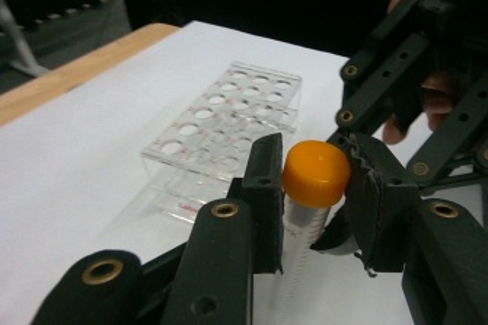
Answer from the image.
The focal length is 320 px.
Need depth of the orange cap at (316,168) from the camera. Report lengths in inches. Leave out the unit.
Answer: 3.4
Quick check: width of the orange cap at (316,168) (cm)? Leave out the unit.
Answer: 1.7
